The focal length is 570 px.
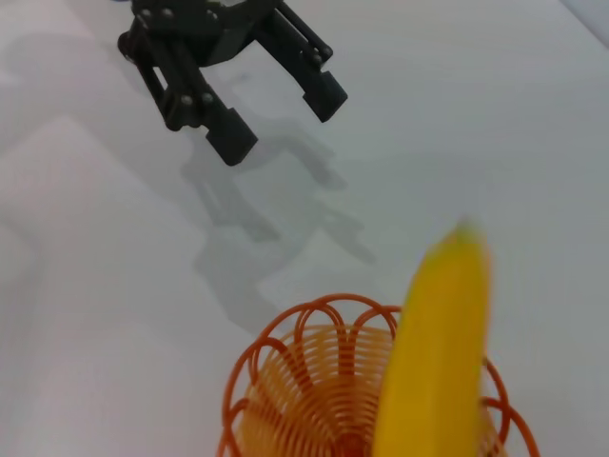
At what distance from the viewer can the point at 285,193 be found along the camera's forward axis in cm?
36.6

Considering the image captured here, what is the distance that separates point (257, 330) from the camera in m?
0.297

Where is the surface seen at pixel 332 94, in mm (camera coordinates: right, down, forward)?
(11, -68, 291)

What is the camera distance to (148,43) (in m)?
0.242

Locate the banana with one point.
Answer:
[434,352]

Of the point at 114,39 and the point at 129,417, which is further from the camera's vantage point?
the point at 114,39

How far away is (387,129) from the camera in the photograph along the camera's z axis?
1.397ft

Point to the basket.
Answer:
(304, 381)

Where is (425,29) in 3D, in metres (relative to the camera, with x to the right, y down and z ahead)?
(0.106, -0.185, 0.534)

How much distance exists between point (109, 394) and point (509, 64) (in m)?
0.426

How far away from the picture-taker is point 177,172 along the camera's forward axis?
36.5 cm

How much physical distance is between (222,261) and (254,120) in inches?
5.11

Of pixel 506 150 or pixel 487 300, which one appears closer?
pixel 487 300

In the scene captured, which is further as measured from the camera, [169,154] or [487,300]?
[169,154]

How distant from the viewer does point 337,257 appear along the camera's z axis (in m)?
0.337

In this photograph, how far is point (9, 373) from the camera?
265mm

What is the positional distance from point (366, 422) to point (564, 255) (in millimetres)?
182

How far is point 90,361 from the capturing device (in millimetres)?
275

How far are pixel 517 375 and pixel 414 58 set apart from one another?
0.977ft
